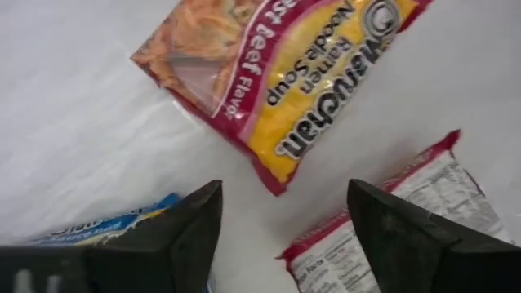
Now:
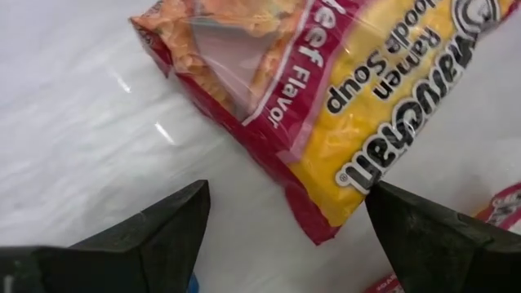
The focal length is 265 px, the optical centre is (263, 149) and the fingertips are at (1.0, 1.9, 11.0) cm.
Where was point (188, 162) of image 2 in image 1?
[182, 143]
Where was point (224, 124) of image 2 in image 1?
[201, 117]
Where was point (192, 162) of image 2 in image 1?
[185, 143]
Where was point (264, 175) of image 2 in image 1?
[235, 149]
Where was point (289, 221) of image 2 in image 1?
[256, 181]
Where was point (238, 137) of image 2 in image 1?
[211, 125]
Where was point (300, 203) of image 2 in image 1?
[260, 168]
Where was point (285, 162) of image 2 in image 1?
[243, 141]
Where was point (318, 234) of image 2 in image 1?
[276, 189]
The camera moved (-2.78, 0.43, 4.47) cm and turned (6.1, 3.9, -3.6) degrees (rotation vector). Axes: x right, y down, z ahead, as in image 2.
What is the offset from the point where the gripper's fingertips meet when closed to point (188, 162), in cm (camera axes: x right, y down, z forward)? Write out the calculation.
Same point in image 1: (182, 143)
Lens distortion: small
With the camera's turn undone = (182, 143) rotated by (-6.1, -3.9, 3.6) degrees = (161, 166)
Shift in x = 161 − 188 = -27 px
Pixels from centre = 161 − 263 = -102 px
Depth = (focal length × move right − pixels from centre × move ahead) / shift = (265 × (-2.78) − (-102) × 4.47) / (-27) = (-736.7 − (-455.94)) / (-27) = -280.76 / (-27) = 10.4 cm
Right of the camera = (x − centre x) × depth / focal length = (188 − 263) × 10.4 / 265 = -2.9 cm
Down from the camera = (y − centre y) × depth / focal length = (162 − 149) × 10.4 / 265 = 0.5 cm
Offset = (right, down, depth) − fingertips = (-2.9, 0.5, 10.4) − (1.0, 1.9, 11.0) = (-3.9, -1.4, -0.6) cm
Would closing now pinch that exact spot? maybe
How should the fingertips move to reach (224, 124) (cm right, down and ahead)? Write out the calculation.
Same point in image 1: (201, 117)
Lens distortion: small
With the camera's turn undone = (201, 117) rotated by (-6.1, -3.9, 3.6) degrees = (183, 141)
Shift in x = 183 − 224 = -41 px
Pixels from centre = 183 − 263 = -80 px
Depth = (focal length × move right − pixels from centre × move ahead) / shift = (265 × (-2.78) − (-80) × 4.47) / (-41) = (-736.7 − (-357.6)) / (-41) = -379.1 / (-41) = 9.2 cm
Right of the camera = (x − centre x) × depth / focal length = (224 − 263) × 9.2 / 265 = -1.4 cm
Down from the camera = (y − centre y) × depth / focal length = (124 − 149) × 9.2 / 265 = -0.9 cm
Offset = (right, down, depth) − fingertips = (-1.4, -0.9, 9.2) − (1.0, 1.9, 11.0) = (-2.4, -2.8, -1.8) cm
Would closing now pinch that exact spot? no
